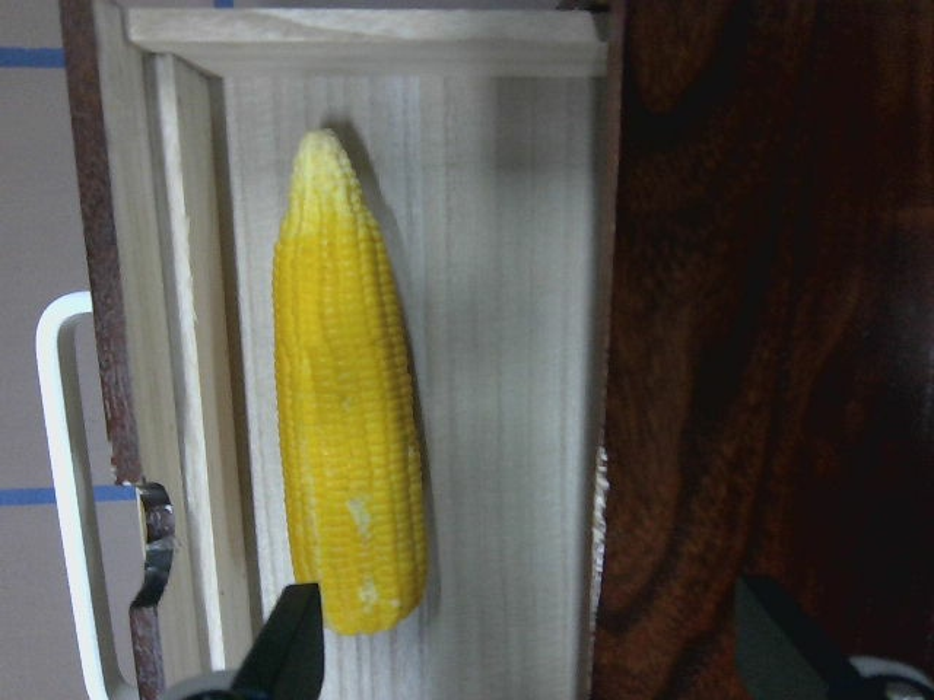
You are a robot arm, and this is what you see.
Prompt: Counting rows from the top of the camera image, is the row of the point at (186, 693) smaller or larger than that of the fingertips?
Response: The row number is larger for the point at (186, 693).

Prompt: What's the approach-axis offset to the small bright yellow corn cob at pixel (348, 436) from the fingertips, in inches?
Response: The small bright yellow corn cob at pixel (348, 436) lies ahead of the gripper tips, along the gripper axis, by 2.9 inches.

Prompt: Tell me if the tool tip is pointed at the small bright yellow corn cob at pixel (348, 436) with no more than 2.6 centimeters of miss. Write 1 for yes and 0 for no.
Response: 0

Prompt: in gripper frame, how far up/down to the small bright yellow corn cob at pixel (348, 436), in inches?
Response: The TCP, moving up or down in the gripper frame to center on the small bright yellow corn cob at pixel (348, 436), needs to go 0.8 inches up.

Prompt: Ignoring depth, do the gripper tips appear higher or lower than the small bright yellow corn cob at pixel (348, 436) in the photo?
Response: The gripper tips are lower in the photo.

